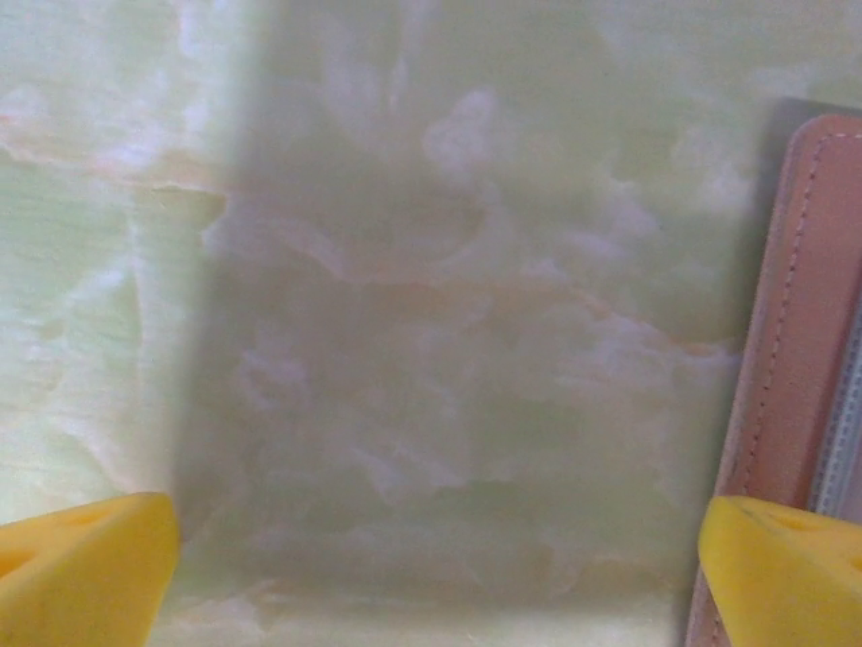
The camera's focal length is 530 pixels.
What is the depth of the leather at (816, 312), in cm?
9.8
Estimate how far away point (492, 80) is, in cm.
8.8
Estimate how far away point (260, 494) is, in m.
0.095
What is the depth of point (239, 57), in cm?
8.6
